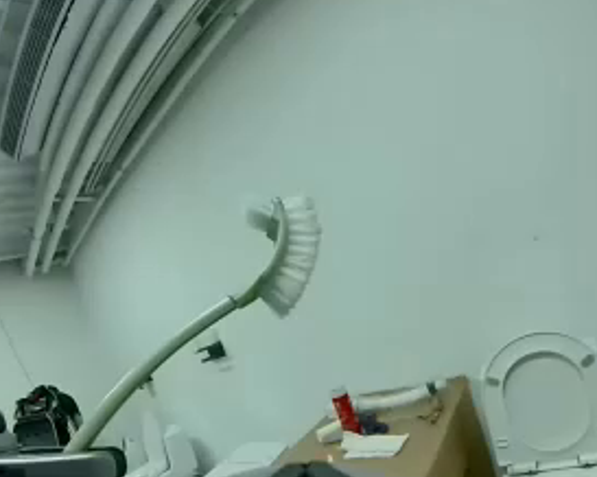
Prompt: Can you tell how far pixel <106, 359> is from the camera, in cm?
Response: 295 centimeters

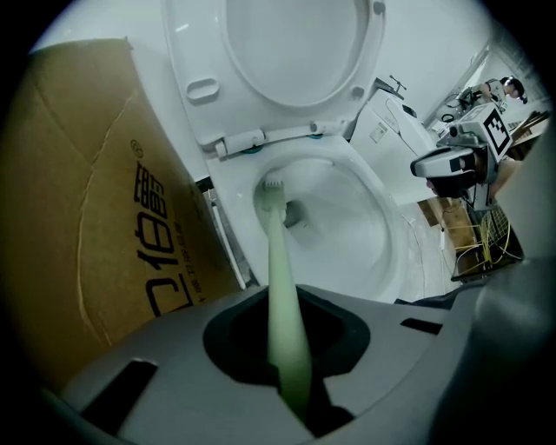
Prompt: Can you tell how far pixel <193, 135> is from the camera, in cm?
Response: 35 centimeters

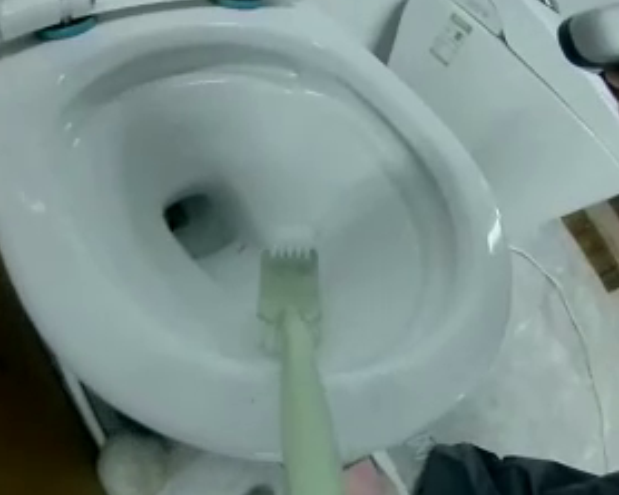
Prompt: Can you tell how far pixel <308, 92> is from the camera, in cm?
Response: 38 centimeters

